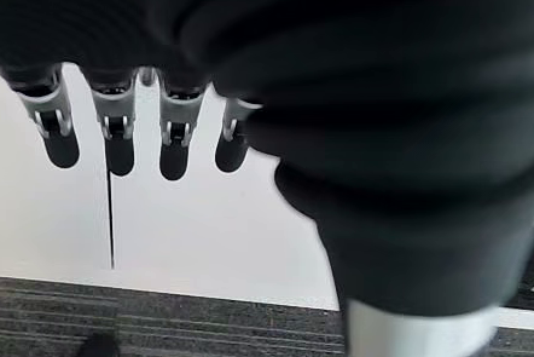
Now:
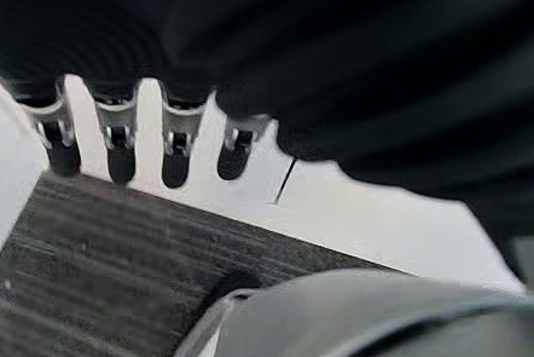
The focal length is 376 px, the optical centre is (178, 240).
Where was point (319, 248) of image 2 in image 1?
[164, 295]
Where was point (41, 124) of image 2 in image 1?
on the gripper
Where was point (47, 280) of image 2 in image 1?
out of view
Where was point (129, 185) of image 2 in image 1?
out of view
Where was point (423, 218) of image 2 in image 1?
[229, 260]
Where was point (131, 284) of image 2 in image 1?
out of view
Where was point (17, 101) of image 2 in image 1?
on the gripper
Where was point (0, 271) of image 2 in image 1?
out of view
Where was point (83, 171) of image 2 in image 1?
out of view
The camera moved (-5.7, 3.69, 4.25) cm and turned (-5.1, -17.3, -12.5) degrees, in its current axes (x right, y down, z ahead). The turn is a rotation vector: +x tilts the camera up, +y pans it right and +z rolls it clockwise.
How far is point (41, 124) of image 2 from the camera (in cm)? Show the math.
Same point in image 1: it moves with the camera, so can't triangulate
Depth by eye ≈ 12.3 cm
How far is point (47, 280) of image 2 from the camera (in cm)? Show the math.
Same point in image 1: out of view, so can't triangulate
Depth by eye ≈ 62.5 cm
